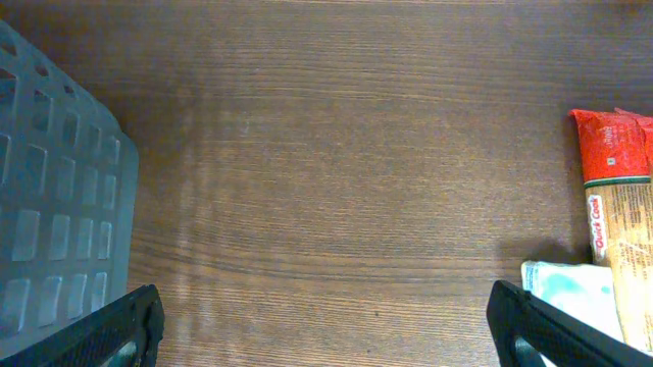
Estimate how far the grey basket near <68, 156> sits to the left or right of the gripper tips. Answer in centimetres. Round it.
left: 17
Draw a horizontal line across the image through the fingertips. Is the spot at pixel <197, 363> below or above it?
below
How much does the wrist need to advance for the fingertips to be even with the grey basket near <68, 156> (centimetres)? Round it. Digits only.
13
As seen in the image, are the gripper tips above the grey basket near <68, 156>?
no
